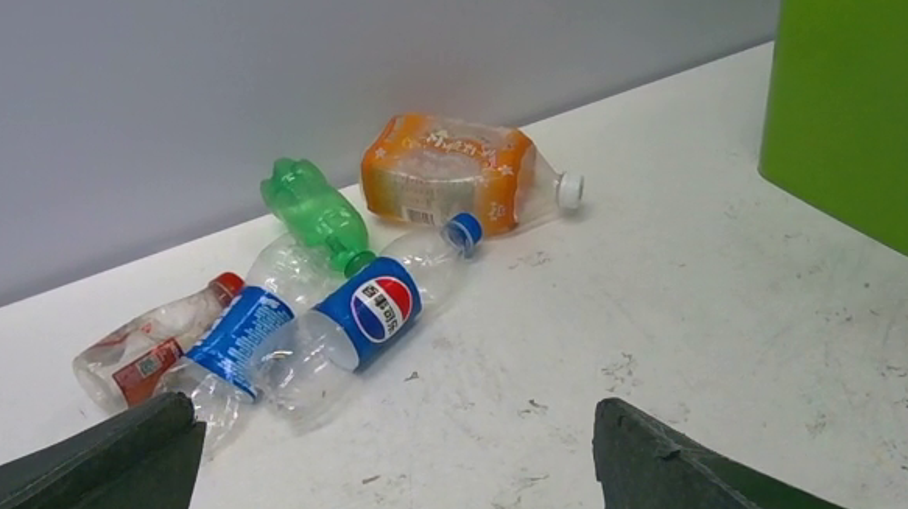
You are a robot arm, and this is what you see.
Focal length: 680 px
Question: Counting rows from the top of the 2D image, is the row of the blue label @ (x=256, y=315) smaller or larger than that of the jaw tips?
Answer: Smaller

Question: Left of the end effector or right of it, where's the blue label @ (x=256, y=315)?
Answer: Left

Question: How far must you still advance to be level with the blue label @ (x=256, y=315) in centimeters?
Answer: 25.5 cm

